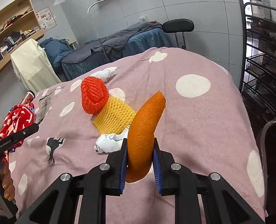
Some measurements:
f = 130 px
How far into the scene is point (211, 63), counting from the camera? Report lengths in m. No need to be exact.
0.28
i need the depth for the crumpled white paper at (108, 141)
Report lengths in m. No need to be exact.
0.22
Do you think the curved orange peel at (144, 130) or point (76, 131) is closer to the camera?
curved orange peel at (144, 130)
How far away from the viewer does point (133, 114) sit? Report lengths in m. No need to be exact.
0.26
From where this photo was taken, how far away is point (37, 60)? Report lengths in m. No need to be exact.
1.14
